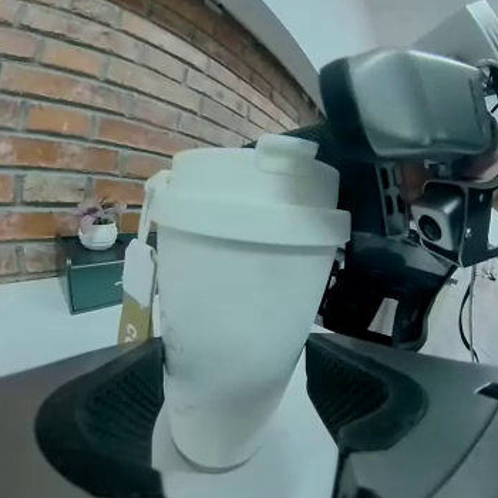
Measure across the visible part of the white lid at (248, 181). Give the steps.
Physical span ≈ 2.6 cm
Endpoints: (248, 148), (248, 241)
Span in pixels = 241 − 148 = 93 px
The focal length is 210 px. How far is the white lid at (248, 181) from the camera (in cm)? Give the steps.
Depth = focal length × physical span / span in pixels = 210 × 2.6 / 93 = 5.9 cm
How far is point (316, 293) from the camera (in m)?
0.071
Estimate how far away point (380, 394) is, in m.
0.045
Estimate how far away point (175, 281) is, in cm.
6.8
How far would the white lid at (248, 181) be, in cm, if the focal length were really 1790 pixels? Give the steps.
Depth = focal length × physical span / span in pixels = 1790 × 2.6 / 93 = 50.0 cm
